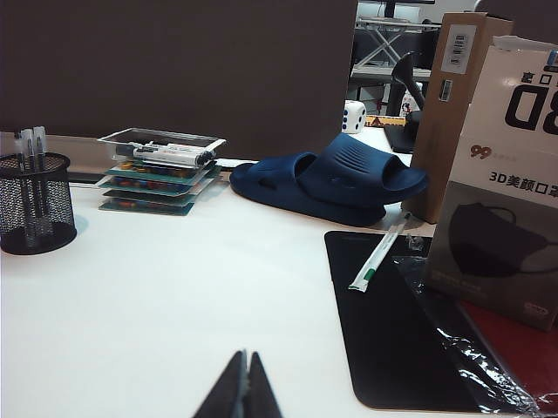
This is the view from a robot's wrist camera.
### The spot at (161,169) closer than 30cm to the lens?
Nope

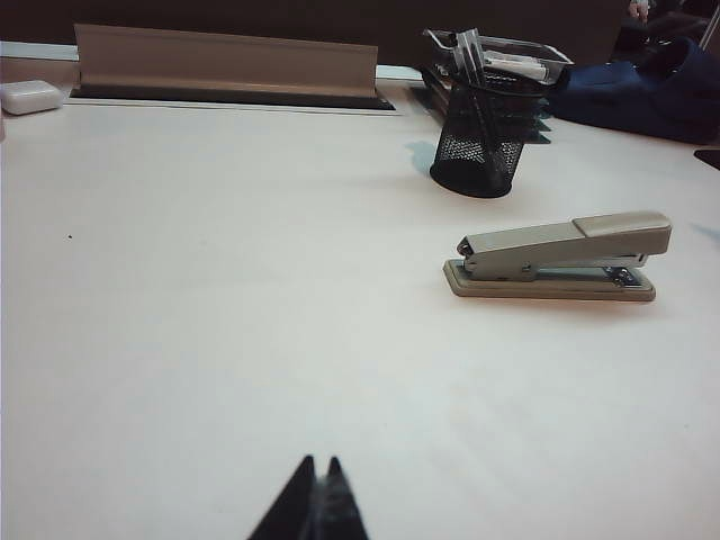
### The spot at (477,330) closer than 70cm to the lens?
Yep

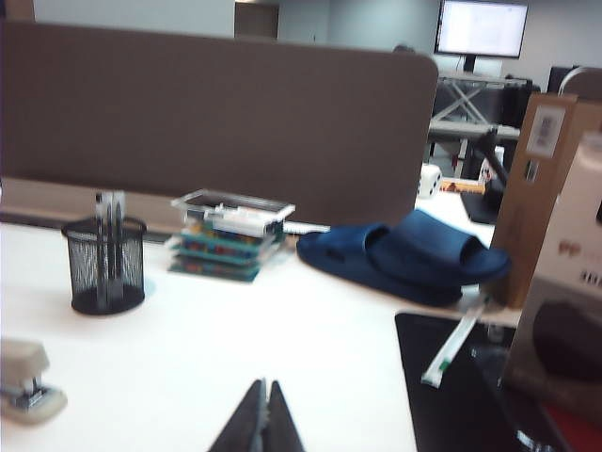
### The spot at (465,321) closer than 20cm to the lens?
Nope

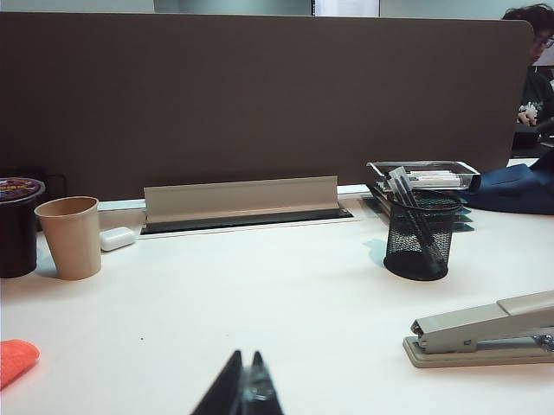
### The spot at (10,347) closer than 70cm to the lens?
Yep

